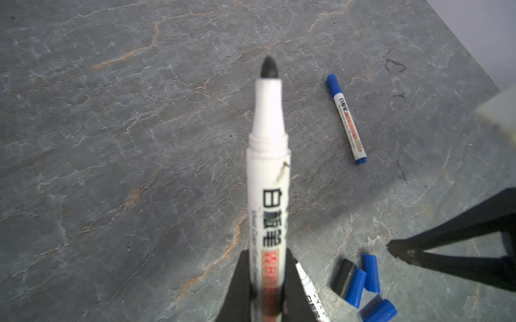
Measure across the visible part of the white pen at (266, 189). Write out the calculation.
Actual size ≈ 1.3 cm
Edges: (247, 189), (288, 189)
Apparent size = 288 − 247 = 41 px
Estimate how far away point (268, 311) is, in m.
0.064
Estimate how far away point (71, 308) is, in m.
0.154
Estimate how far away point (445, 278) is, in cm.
22.5
